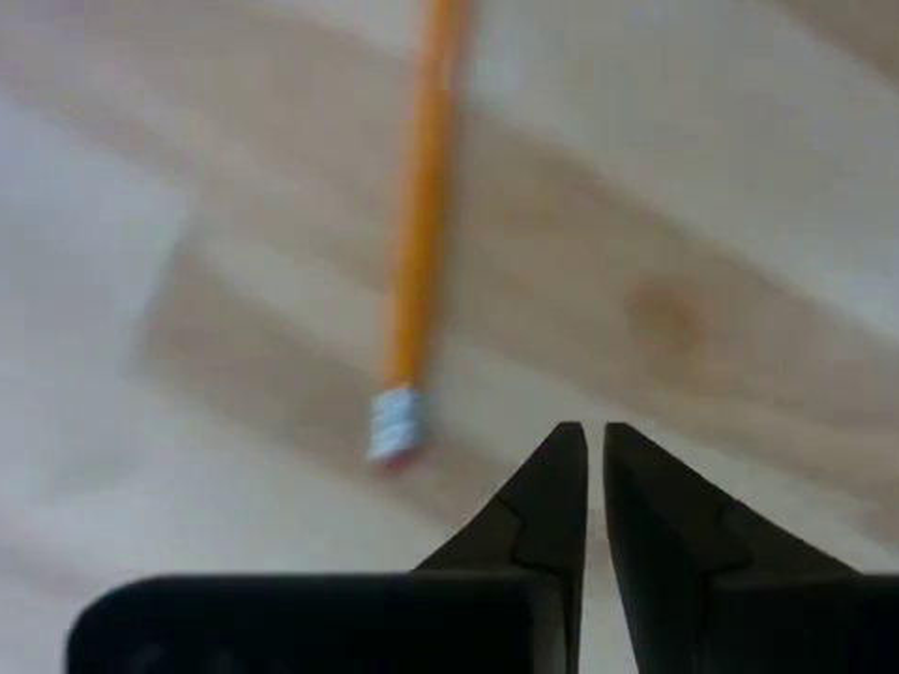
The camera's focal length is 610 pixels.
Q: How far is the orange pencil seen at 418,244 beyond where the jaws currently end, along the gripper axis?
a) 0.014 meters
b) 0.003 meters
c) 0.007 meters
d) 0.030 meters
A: d) 0.030 meters
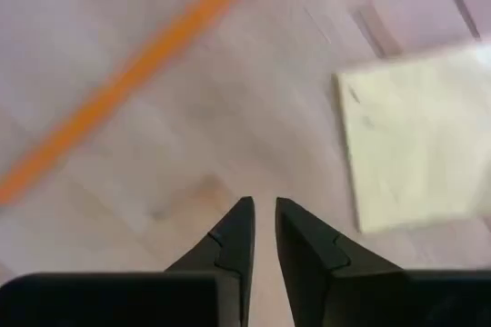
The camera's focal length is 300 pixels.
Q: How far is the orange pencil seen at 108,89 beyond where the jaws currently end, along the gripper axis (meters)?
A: 0.021 meters
